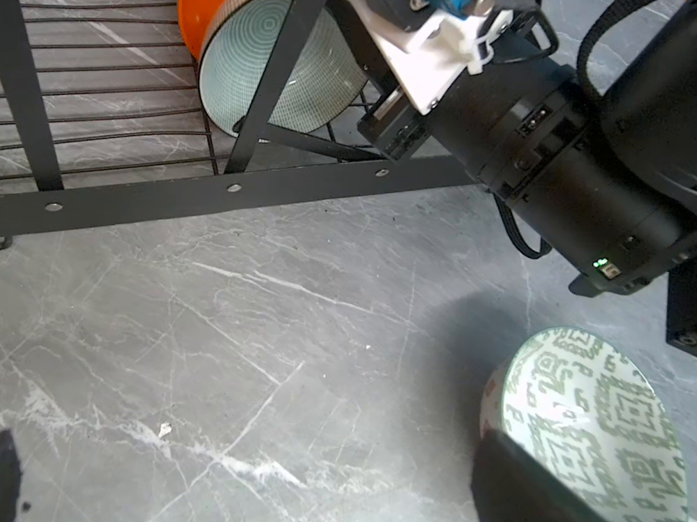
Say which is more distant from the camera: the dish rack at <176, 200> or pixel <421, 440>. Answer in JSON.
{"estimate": "pixel <421, 440>"}
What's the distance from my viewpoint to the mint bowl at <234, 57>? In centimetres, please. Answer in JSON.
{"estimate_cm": 24.4}
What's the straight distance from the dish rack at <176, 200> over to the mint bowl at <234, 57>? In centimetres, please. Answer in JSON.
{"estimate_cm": 8.2}
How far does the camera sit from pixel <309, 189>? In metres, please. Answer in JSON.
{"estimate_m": 0.291}
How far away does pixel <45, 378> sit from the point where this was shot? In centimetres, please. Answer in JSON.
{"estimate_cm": 24.0}
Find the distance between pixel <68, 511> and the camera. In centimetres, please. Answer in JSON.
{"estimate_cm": 23.2}
